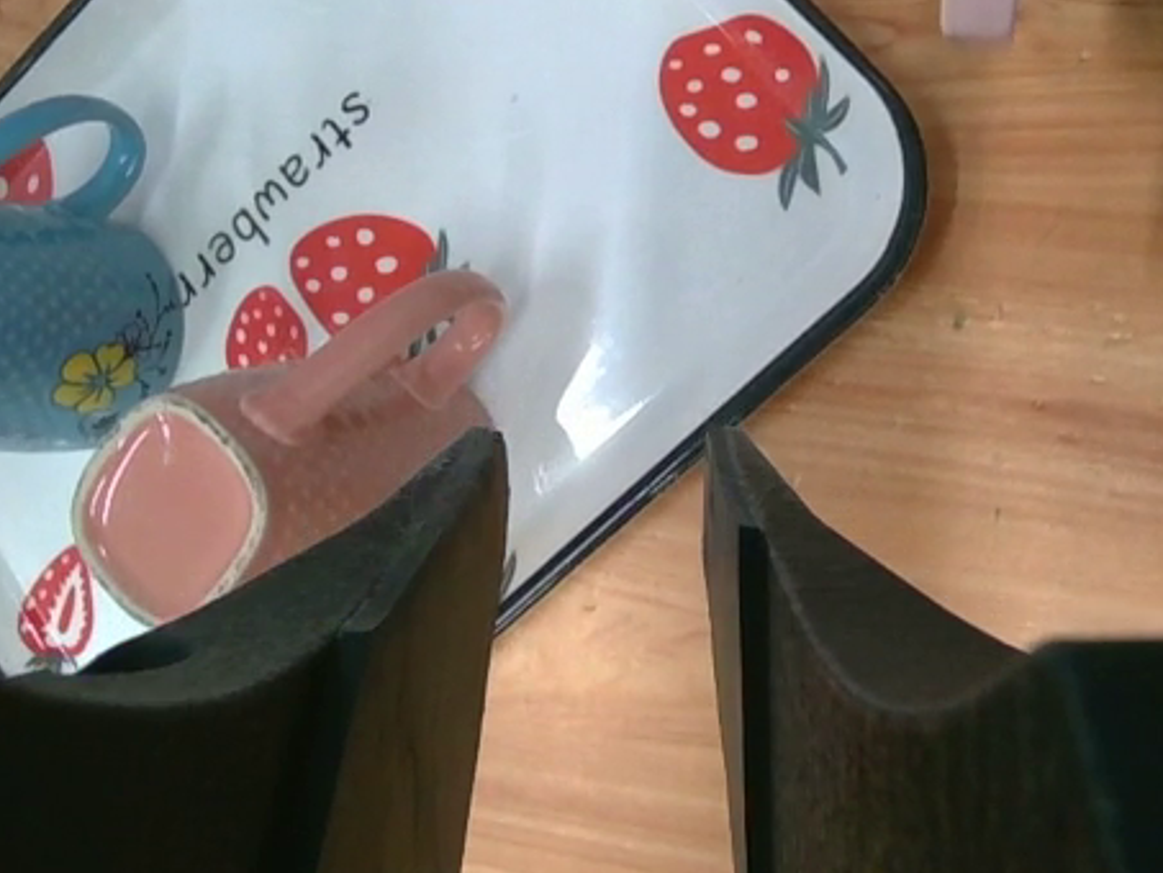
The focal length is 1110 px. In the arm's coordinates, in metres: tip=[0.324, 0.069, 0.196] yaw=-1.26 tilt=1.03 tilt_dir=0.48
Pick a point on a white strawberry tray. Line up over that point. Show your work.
White strawberry tray: at (455, 55)
Where the gripper would land: (799, 454)
Gap right in the image ≈ -0.108 m
Gap up in the image ≈ 0.129 m
Image right, in the arm's axes = (cos(yaw), sin(yaw)) = (cos(-1.26), sin(-1.26)) = (0.306, -0.952)
Image up, in the arm's axes = (-sin(yaw), cos(yaw)) = (0.952, 0.306)
Move = gap right × image right + gap up × image up = -0.108 × (0.306, -0.952) + 0.129 × (0.952, 0.306) = (0.090, 0.142) m
Goal = tip + move = (0.324, 0.069) + (0.090, 0.142) = (0.414, 0.211) m
Distance to move = √(0.090² + 0.142²) = 0.168 m
Already lined up (within 0.02 m)? 0.168 ≥ 0.02, so no
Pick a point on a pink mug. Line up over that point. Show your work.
Pink mug: at (268, 453)
Where the gripper would land: (799, 454)
Gap right in the image ≈ -0.108 m
Gap up in the image ≈ 0.000 m
Image right, in the arm's axes = (cos(yaw), sin(yaw)) = (cos(-1.26), sin(-1.26)) = (0.306, -0.952)
Image up, in the arm's axes = (-sin(yaw), cos(yaw)) = (0.952, 0.306)
Move = gap right × image right + gap up × image up = -0.108 × (0.306, -0.952) + 0.000 × (0.952, 0.306) = (-0.033, 0.103) m
Goal = tip + move = (0.324, 0.069) + (-0.033, 0.103) = (0.291, 0.172) m
Distance to move = √((-0.033)² + 0.103²) = 0.108 m
Already lined up (within 0.02 m)? 0.108 ≥ 0.02, so no
